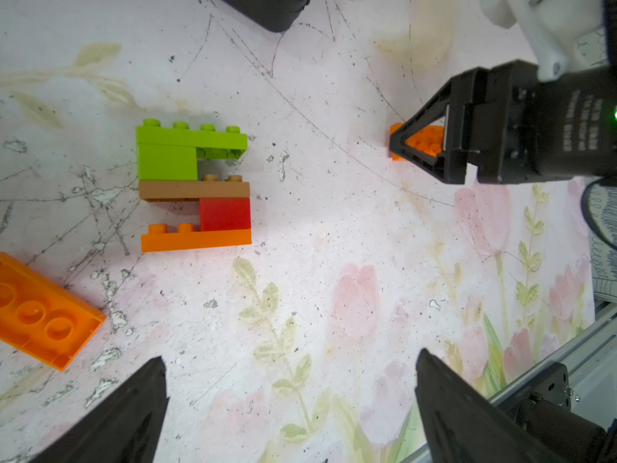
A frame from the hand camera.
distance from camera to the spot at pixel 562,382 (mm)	396
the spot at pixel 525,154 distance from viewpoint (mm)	172
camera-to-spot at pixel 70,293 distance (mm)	151
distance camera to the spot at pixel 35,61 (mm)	139
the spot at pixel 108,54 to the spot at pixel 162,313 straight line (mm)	162
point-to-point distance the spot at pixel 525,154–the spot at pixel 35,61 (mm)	302
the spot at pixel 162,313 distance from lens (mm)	174
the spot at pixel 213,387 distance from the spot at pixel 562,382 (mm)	484
